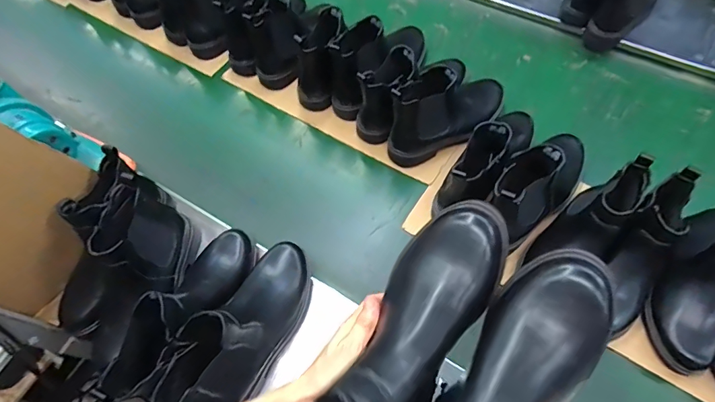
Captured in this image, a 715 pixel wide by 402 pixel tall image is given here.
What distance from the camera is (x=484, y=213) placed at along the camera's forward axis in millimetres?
389

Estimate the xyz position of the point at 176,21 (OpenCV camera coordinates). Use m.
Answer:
(-0.401, -0.398, 0.935)

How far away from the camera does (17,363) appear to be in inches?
25.78

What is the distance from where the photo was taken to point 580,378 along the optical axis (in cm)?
35.6

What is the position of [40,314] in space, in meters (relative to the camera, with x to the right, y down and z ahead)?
(-0.499, 0.179, 0.663)

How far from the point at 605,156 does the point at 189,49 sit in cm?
91.3

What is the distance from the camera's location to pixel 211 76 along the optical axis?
95.9 centimetres

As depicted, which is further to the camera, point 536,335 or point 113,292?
point 113,292

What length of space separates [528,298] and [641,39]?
2.748 feet

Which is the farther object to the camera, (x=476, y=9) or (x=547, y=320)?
(x=476, y=9)

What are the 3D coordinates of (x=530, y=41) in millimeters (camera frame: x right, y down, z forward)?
(388, -360, 947)

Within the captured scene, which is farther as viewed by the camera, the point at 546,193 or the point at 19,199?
the point at 546,193

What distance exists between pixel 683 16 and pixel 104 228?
118.3 centimetres

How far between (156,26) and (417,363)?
1044 millimetres

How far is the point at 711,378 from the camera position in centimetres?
59.1

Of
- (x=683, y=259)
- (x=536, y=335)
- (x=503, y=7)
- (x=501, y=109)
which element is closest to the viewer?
(x=536, y=335)

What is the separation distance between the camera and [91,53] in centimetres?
122.8

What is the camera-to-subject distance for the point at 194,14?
89.2cm

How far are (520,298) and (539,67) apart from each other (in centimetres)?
70.8

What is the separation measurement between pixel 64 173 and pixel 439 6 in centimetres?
86.4

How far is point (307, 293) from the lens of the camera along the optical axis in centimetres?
64.8

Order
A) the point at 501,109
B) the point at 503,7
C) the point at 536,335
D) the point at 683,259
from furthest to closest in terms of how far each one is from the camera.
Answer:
the point at 503,7
the point at 501,109
the point at 683,259
the point at 536,335

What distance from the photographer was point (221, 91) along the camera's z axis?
1008mm
